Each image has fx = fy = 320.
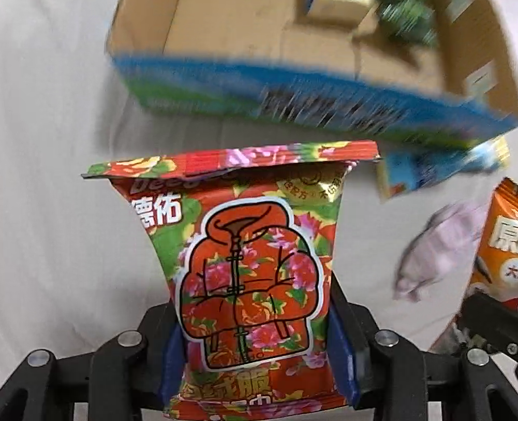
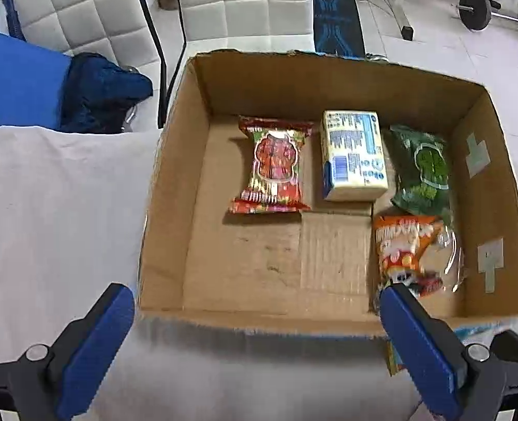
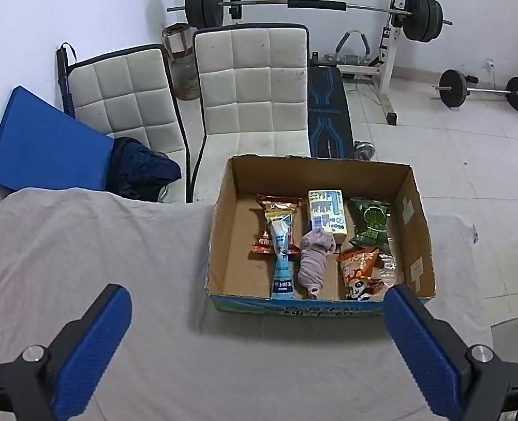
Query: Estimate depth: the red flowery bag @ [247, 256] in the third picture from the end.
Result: Approximately 9.5 centimetres.
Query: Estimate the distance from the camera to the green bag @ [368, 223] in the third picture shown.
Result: Approximately 54.2 centimetres.
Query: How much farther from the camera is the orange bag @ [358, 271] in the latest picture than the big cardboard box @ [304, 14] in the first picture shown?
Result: 18.9 centimetres.
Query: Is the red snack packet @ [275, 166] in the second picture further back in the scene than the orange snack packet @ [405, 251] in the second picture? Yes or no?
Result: Yes.
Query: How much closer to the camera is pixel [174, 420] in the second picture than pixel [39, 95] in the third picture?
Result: 53.4 centimetres.
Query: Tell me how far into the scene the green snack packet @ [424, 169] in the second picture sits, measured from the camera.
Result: Approximately 31.5 centimetres.
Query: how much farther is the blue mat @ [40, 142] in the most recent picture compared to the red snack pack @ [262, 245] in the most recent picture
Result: Approximately 21.4 centimetres.
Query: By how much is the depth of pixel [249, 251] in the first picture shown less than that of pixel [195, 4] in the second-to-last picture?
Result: 69.6 centimetres.
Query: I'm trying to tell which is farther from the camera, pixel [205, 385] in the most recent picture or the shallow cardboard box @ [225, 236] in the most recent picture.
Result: The shallow cardboard box @ [225, 236] in the most recent picture.
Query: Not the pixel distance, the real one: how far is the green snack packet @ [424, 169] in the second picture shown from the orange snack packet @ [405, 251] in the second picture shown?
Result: Approximately 9.6 centimetres.
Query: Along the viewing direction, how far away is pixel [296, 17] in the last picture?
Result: Approximately 183.7 centimetres.
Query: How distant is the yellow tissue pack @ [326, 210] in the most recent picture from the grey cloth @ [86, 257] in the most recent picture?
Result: Approximately 47.9 centimetres.
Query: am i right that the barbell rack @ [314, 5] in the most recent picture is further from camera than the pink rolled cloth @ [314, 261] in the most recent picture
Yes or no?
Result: Yes.
